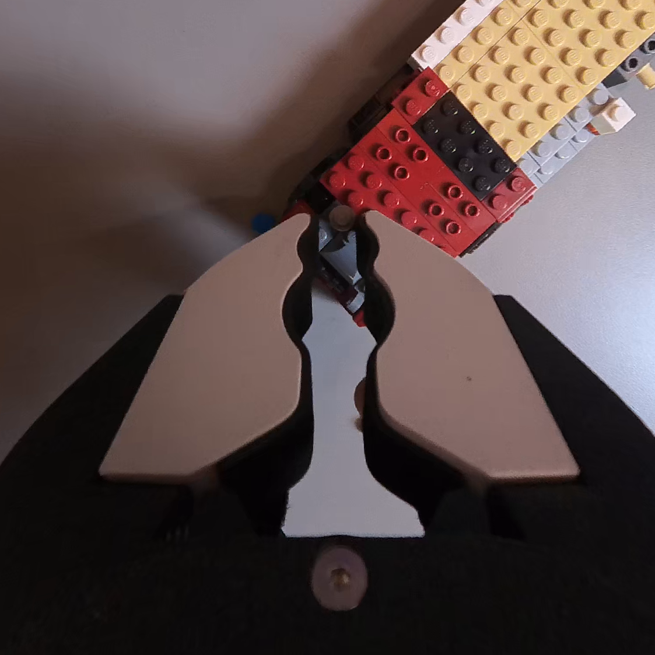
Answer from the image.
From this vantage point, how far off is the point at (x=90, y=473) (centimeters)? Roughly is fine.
roughly 7 centimeters
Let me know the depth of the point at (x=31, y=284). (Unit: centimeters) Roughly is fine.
roughly 18 centimeters
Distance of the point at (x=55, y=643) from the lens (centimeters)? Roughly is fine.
roughly 5 centimeters
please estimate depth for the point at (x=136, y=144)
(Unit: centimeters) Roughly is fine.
roughly 16 centimeters
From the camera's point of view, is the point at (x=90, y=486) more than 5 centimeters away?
yep
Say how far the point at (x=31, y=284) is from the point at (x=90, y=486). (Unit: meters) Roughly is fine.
roughly 0.14 meters
